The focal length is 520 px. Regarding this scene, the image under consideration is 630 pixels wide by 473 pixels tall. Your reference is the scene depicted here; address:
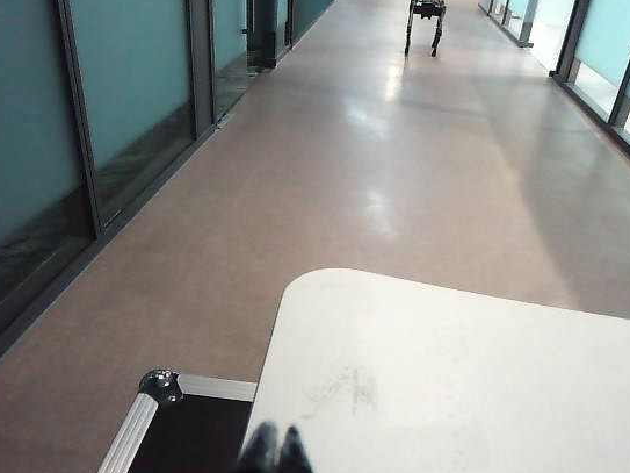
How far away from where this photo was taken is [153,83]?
2.138 metres

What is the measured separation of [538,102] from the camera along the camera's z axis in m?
3.907

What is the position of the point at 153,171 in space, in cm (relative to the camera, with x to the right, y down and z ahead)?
(-68.3, -27.6, 226.0)

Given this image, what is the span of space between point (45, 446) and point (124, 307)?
48.6 cm

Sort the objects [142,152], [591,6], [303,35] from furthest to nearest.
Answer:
[303,35] > [591,6] > [142,152]

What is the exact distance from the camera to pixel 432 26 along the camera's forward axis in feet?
19.758

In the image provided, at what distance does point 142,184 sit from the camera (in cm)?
215.8

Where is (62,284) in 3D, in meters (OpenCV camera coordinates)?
(-0.771, 0.145, 1.638)

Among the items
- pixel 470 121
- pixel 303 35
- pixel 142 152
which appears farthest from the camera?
pixel 303 35

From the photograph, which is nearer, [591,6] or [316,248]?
[316,248]

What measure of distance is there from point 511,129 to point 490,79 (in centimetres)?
131.8

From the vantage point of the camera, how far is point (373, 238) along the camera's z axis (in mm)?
2026

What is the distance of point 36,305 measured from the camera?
1528 mm

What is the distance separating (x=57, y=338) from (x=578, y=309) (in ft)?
5.189

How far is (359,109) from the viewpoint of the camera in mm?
3465

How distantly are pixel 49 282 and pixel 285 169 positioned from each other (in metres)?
1.240

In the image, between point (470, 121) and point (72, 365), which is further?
point (470, 121)

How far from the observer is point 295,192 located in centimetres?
233.7

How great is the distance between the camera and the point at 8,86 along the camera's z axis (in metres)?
1.308

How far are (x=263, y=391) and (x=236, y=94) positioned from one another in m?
3.310

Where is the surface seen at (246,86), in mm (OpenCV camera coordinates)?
(-473, -1037, 3668)

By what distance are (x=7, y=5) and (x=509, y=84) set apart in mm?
3906

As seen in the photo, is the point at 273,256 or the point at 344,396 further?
the point at 273,256
